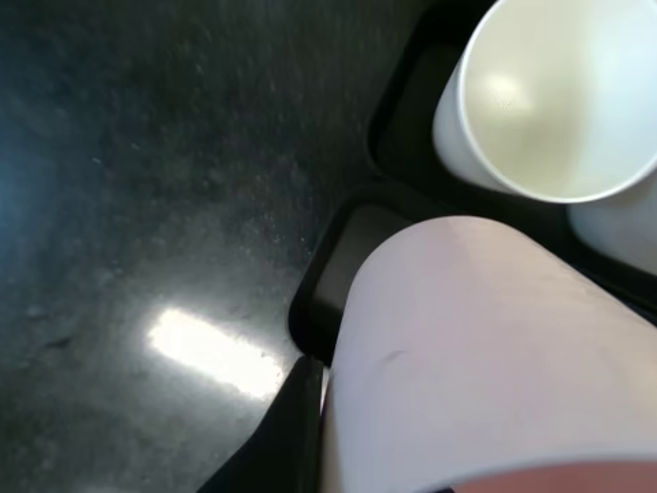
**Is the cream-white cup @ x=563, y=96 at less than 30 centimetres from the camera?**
Yes

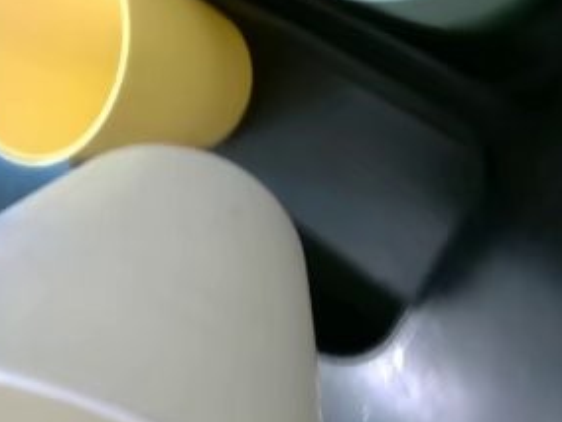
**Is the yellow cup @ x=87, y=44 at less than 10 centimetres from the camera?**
No

